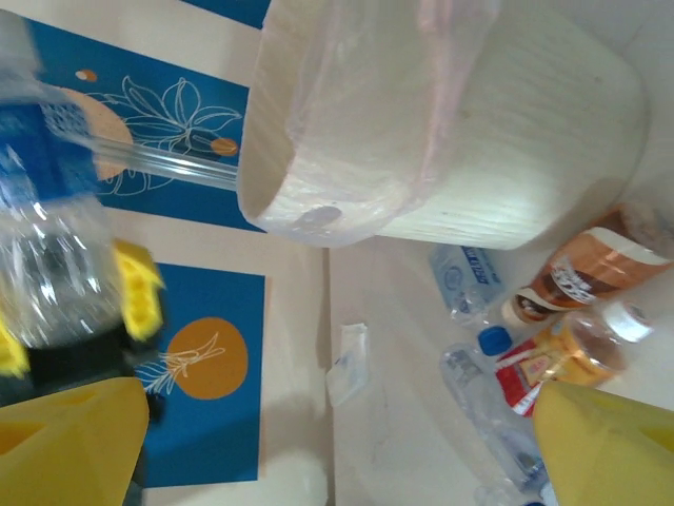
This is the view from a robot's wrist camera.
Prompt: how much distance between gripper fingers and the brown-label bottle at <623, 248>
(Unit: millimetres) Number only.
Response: 291

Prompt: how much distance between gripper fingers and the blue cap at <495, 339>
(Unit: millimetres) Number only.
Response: 372

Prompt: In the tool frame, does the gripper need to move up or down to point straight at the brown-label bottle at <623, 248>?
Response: down

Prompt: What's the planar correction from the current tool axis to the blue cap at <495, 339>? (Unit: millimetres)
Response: 161 right, then 198 down

